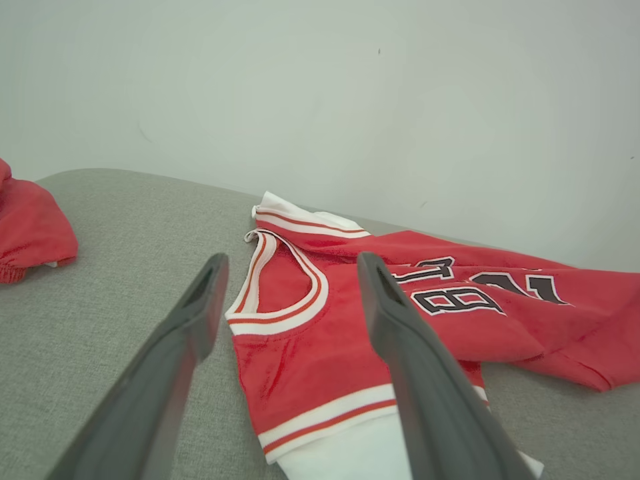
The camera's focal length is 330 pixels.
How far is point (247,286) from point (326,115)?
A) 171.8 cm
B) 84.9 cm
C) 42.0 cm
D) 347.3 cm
C

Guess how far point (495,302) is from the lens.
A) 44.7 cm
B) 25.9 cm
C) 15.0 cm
B

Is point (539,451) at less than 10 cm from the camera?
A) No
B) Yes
A

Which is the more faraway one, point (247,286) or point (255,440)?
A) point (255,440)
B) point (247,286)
B

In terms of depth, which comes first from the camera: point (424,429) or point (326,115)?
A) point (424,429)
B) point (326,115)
A

